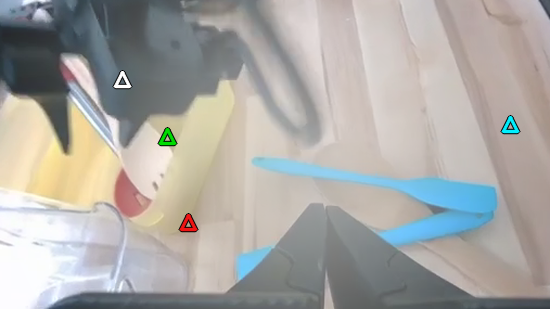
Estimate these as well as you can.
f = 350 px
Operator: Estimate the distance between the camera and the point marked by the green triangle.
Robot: The depth is 14.9 inches.
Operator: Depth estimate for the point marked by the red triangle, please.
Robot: Roughly 13.5 inches from the viewpoint.
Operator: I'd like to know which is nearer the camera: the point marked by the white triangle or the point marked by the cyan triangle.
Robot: The point marked by the white triangle is closest.
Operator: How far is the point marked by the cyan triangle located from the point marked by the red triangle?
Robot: Estimated: 12.1 inches.
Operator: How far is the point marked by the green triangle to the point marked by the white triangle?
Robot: roughly 8.6 inches
